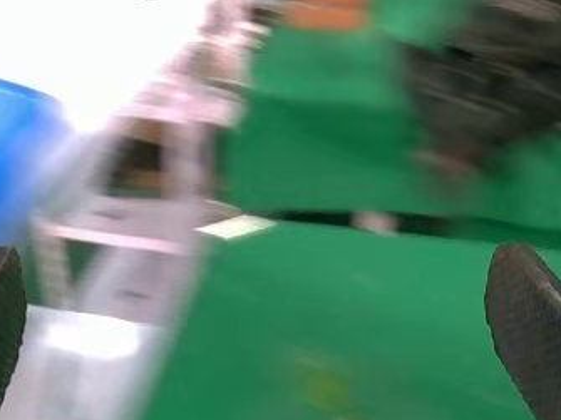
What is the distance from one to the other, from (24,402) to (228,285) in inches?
10.32

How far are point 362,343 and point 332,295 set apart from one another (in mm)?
82

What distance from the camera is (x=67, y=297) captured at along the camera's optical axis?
6.467 feet

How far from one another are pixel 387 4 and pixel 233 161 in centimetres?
73.3

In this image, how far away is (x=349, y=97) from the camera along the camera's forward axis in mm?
1347

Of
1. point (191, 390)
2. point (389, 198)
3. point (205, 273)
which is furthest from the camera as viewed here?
point (389, 198)

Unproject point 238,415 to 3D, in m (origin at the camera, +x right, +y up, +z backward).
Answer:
(-0.039, -0.183, -0.643)

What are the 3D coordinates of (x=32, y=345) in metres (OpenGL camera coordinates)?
(-0.302, -0.165, -0.857)

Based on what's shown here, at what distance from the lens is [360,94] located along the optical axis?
1.37 m

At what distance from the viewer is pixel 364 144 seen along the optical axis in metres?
1.38

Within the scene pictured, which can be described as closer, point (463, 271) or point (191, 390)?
point (191, 390)

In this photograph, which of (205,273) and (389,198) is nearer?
(205,273)

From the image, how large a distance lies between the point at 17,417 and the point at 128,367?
13.7 cm

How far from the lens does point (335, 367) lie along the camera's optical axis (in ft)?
2.32

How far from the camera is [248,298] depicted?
79.1 cm

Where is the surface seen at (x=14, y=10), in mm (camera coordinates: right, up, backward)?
(-245, 183, -648)

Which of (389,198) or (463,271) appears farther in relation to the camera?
(389,198)

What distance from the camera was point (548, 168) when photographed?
135.8 centimetres

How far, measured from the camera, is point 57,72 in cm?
58.2

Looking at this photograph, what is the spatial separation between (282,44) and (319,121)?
296mm

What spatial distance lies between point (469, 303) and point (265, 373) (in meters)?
0.25

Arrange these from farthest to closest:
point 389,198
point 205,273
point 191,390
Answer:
point 389,198, point 205,273, point 191,390

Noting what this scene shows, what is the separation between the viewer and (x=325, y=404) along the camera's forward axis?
2.172 ft
